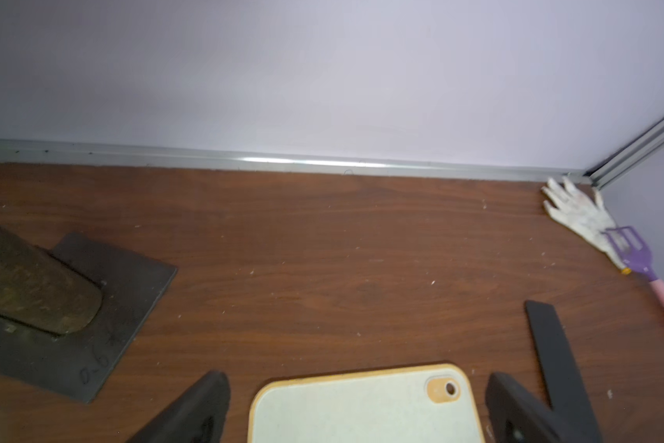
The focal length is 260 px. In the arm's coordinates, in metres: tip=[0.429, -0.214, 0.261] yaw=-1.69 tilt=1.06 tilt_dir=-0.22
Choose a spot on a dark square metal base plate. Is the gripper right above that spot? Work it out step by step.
Dark square metal base plate: pixel (66, 364)
Where the gripper would land: (316, 395)
Gap right in the picture ≈ -0.255 m
Gap up in the picture ≈ 0.025 m
Picture right, in the arm's axes = (cos(yaw), sin(yaw)) = (cos(-1.69), sin(-1.69)) = (-0.119, -0.993)
Picture up, in the arm's axes = (-sin(yaw), cos(yaw)) = (0.993, -0.119)
Move = gap right × picture right + gap up × picture up = -0.255 × (-0.119, -0.993) + 0.025 × (0.993, -0.119) = (0.055, 0.250) m
Goal = tip + move = (0.429, -0.214) + (0.055, 0.250) = (0.484, 0.036) m
Distance to move = √(0.055² + 0.250²) = 0.256 m
Lined up (within 0.02 m)? 0.256 ≥ 0.02, so no
